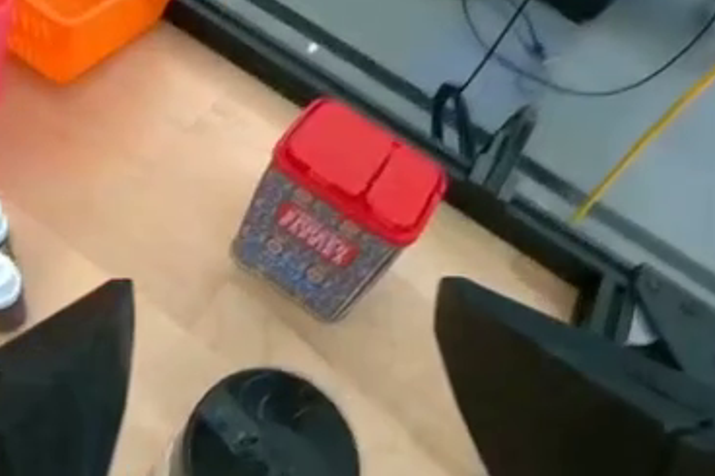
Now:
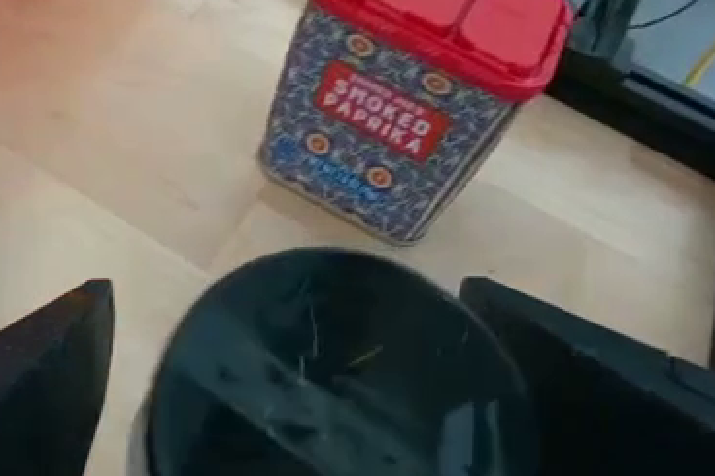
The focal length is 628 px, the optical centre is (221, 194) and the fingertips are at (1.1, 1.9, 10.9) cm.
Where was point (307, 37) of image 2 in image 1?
[268, 184]
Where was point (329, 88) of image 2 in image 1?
[282, 215]
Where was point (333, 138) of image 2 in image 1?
[284, 245]
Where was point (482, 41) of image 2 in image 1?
[379, 207]
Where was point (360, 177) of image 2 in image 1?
[301, 273]
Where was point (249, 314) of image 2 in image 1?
[238, 395]
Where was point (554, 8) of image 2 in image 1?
[433, 181]
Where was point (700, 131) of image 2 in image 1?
[558, 249]
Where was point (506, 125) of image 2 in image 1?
[396, 254]
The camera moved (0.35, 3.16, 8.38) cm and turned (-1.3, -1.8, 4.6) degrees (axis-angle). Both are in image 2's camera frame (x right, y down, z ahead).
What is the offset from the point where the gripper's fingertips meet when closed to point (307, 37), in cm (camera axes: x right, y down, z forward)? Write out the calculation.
In image 1: (268, 184)
Lens distortion: small
Corrected for the turn = (268, 184) rotated by (1.3, 1.8, -4.6) degrees = (286, 165)
Disparity in y = 165 - 37 = 128 px
Pixels from centre = 165 - 194 = -29 px
Depth = (focal length × move down - pixels from centre × move ahead) / disparity = (628 × 3.16 - (-29) × 8.38) / 128 = (1984.48 - (-243.02)) / 128 = 2227.5 / 128 = 17.4 cm
Right of the camera = (x - centre x) × depth / focal length = (307 - 221) × 17.4 / 628 = 2.4 cm
Down from the camera = (y - centre y) × depth / focal length = (37 - 194) × 17.4 / 628 = -4.3 cm
Offset = (right, down, depth) - fingertips = (2.4, -4.3, 17.4) - (1.1, 1.9, 10.9) = (1.3, -6.2, 6.5) cm
Is that point where the fingertips would close? no
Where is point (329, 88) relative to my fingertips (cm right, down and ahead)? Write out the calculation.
In image 1: (282, 215)
Lens distortion: small
Corrected for the turn = (282, 215) rotated by (1.3, 1.8, -4.6) degrees = (303, 195)
Disparity in y = 195 - 88 = 107 px
Pixels from centre = 195 - 194 = 1 px
Depth = (focal length × move down - pixels from centre × move ahead) / disparity = (628 × 3.16 - 1 × 8.38) / 107 = (1984.48 - 8.38) / 107 = 1976.1 / 107 = 18.5 cm
Right of the camera = (x - centre x) × depth / focal length = (329 - 221) × 18.5 / 628 = 3.2 cm
Down from the camera = (y - centre y) × depth / focal length = (88 - 194) × 18.5 / 628 = -3.1 cm
Offset = (right, down, depth) - fingertips = (3.2, -3.1, 18.5) - (1.1, 1.9, 10.9) = (2.1, -5.0, 7.6) cm
Is that point where the fingertips would close? no
